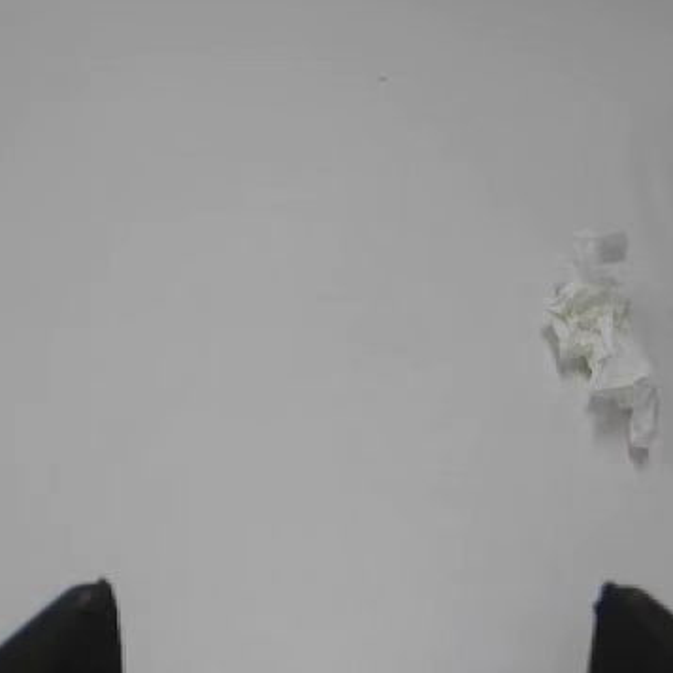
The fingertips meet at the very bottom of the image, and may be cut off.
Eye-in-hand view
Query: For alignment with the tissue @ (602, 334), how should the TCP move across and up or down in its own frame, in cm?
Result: 10.7 centimeters to the right, 3.5 centimeters down.
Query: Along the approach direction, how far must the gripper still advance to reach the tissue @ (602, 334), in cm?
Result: 27.3 centimeters.
